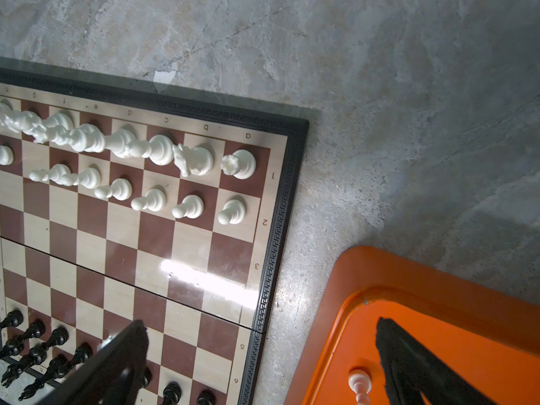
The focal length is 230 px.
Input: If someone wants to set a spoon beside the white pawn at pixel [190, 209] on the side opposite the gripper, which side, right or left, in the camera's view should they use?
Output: left
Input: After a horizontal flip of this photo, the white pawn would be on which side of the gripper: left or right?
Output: right
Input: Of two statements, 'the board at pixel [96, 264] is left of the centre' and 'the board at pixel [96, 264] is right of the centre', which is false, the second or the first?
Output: the second
